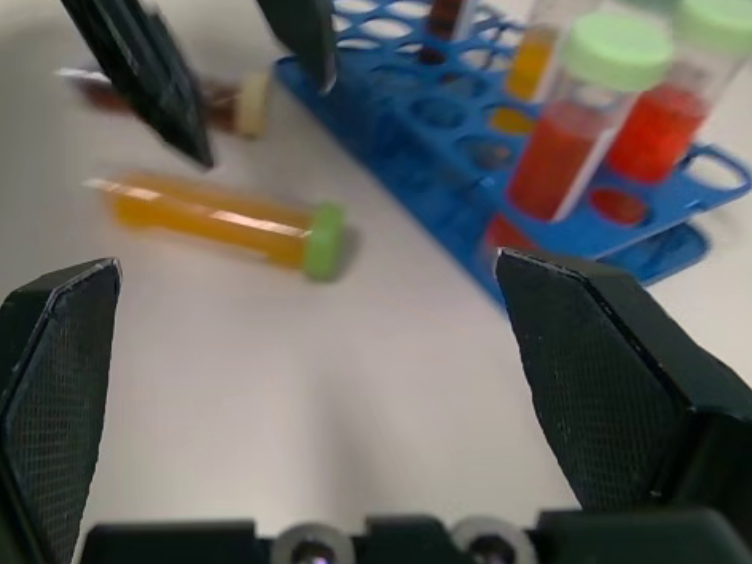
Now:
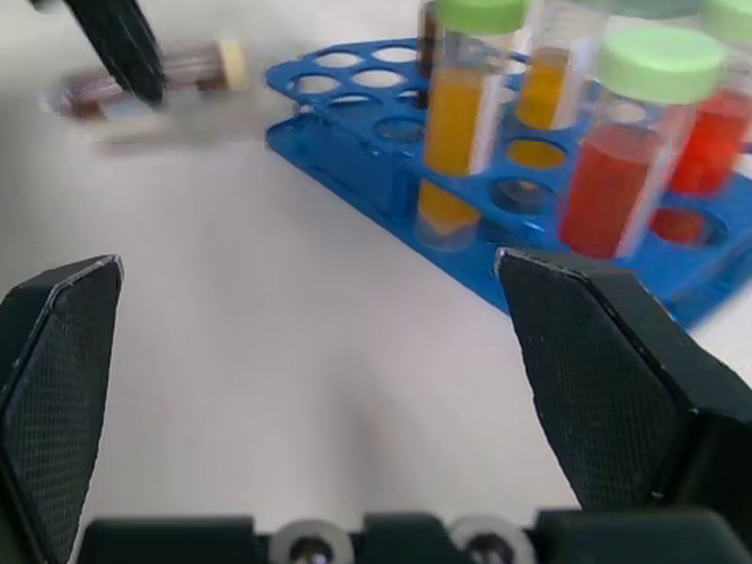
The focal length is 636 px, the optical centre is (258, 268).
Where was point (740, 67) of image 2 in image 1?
[694, 69]
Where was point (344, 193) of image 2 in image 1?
[336, 131]
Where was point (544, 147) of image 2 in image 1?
[520, 117]
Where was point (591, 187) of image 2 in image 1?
[541, 154]
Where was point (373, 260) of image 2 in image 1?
[349, 195]
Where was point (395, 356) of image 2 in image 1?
[348, 279]
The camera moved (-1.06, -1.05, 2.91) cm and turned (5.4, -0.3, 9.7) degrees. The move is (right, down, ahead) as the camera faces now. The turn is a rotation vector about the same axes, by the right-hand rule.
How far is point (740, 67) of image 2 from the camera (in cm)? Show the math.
Same point in image 1: (694, 69)
Lens distortion: small
Without the rotation = (694, 69) rotated by (-5.4, 0.3, -9.7) degrees = (652, 64)
Shift in x = 652 − 740 = -88 px
Pixels from centre = 652 − 258 = 394 px
Depth = (focal length × move right − pixels from centre × move ahead) / shift = (636 × (-1.06) − 394 × 2.91) / (-88) = (-674.16 − 1146.54) / (-88) = -1820.7 / (-88) = 20.7 cm
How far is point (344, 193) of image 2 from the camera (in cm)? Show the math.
Same point in image 1: (336, 131)
Lens distortion: small
Without the rotation = (336, 131) rotated by (-5.4, 0.3, -9.7) degrees = (319, 181)
Shift in x = 319 − 344 = -25 px
Pixels from centre = 319 − 258 = 61 px
Depth = (focal length × move right − pixels from centre × move ahead) / shift = (636 × (-1.06) − 61 × 2.91) / (-25) = (-674.16 − 177.51) / (-25) = -851.67 / (-25) = 34.1 cm
